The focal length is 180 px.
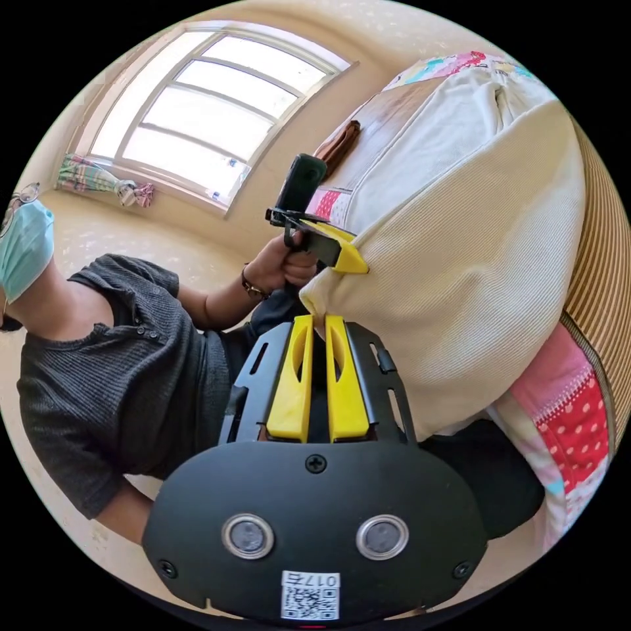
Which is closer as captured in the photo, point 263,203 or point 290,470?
point 290,470

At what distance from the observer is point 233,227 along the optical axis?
4.257ft

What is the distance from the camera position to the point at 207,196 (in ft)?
3.756

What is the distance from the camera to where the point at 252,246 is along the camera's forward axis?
144.7 centimetres

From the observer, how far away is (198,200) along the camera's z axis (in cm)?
106.6

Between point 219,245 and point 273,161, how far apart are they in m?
0.804

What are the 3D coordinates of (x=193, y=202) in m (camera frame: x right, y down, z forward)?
(-0.948, -0.916, 1.065)

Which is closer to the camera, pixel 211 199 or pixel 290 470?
pixel 290 470

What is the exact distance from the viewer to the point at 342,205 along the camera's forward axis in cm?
39.5

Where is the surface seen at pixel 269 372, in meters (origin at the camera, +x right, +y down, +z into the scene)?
(-0.021, 0.023, 0.079)

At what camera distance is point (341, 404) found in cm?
6.8

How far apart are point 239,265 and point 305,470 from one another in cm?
151.8

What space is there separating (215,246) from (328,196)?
122.6cm

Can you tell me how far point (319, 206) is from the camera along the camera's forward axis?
0.509m

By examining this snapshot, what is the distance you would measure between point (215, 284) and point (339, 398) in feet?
3.797

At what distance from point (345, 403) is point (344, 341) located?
3.6 centimetres

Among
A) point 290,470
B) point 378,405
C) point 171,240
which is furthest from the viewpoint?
point 171,240

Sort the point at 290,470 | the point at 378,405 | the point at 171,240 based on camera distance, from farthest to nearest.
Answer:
the point at 171,240
the point at 378,405
the point at 290,470

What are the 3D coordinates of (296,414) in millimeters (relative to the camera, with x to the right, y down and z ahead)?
(-8, 35, 64)

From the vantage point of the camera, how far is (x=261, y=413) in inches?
2.49

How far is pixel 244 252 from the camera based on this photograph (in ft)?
4.803

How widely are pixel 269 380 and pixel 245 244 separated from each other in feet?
5.281

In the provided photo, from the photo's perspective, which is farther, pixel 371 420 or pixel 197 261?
pixel 197 261
